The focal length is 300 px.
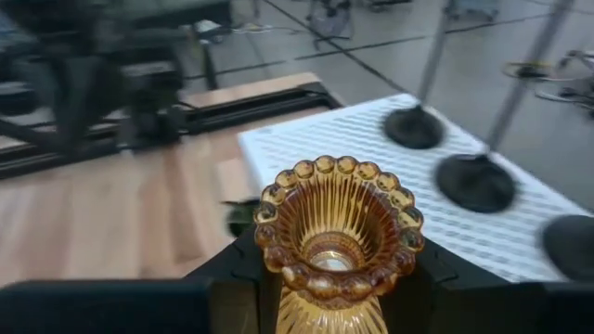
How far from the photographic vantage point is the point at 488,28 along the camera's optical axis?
3574 mm

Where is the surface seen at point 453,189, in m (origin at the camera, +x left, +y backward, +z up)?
(-0.131, -0.253, -0.018)

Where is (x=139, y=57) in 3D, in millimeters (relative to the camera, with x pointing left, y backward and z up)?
(155, -296, 110)

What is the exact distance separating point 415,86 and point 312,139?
2.493 m

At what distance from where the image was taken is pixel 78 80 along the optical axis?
258mm

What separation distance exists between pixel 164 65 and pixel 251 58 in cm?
292.2

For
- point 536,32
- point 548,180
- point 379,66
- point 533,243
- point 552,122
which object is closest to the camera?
point 533,243

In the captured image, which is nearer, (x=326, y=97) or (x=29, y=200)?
(x=29, y=200)

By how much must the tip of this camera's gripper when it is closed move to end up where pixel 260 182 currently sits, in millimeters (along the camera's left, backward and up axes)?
(44, -170, 6)

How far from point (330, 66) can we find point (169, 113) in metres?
2.508

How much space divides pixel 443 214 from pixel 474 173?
45 millimetres

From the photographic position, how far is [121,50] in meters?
0.285

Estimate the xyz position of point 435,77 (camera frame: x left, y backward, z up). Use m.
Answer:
(-1.232, -2.674, 0.812)

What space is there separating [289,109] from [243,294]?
2.037 feet

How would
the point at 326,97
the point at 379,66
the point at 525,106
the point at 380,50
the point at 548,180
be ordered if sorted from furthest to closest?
the point at 380,50
the point at 379,66
the point at 525,106
the point at 548,180
the point at 326,97

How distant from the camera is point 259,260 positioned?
6.6cm

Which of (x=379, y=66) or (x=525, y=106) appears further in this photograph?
(x=379, y=66)

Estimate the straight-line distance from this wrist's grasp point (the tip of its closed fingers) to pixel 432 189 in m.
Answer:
0.189

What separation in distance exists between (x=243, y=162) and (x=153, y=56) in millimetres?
260

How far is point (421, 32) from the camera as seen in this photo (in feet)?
11.514

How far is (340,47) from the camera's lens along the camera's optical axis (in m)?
3.195

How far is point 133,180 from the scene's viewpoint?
1.650 feet

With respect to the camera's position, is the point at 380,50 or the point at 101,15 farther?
the point at 380,50

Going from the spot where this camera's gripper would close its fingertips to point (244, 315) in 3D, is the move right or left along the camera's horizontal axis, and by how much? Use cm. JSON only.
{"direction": "left", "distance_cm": 1.9}

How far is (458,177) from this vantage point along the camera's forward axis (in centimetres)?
25.5

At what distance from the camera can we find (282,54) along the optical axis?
10.172ft

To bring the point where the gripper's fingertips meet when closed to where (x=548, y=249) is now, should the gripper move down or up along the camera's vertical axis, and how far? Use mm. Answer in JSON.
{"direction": "down", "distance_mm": 38}
